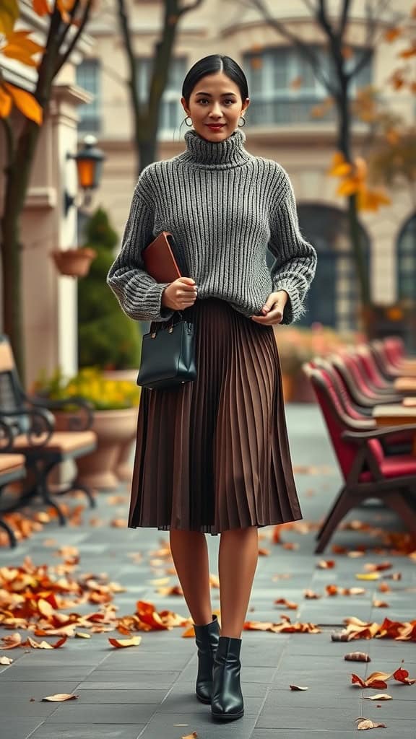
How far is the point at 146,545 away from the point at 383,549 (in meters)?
1.60

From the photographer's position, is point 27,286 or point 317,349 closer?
point 27,286

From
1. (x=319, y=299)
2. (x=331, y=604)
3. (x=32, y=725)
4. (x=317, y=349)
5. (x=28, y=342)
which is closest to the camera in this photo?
(x=32, y=725)

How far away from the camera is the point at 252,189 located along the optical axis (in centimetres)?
698

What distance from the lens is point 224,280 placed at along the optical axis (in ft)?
22.5

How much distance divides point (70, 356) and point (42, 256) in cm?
102

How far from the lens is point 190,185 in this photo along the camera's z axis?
22.8 ft

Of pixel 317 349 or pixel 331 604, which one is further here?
pixel 317 349

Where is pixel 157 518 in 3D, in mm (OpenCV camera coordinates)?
(-169, 494, 6934)

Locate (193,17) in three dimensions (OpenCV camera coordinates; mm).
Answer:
(-361, -9013, 53581)

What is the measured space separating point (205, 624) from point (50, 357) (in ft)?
33.2

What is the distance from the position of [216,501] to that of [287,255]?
1.00m

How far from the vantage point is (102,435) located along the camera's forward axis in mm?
16542

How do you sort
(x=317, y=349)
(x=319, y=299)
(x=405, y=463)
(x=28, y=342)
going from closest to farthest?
(x=405, y=463)
(x=28, y=342)
(x=317, y=349)
(x=319, y=299)

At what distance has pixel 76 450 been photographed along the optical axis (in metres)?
14.9

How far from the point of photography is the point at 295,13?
171 ft

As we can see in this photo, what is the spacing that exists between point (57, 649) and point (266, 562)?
11.6 ft

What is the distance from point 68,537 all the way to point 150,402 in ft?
20.8

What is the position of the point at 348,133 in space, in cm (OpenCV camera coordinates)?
(217, -365, 3231)

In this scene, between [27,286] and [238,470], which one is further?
[27,286]

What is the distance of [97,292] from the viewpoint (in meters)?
19.9

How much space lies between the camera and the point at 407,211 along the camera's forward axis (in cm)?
5164

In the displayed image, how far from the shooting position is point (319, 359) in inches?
566
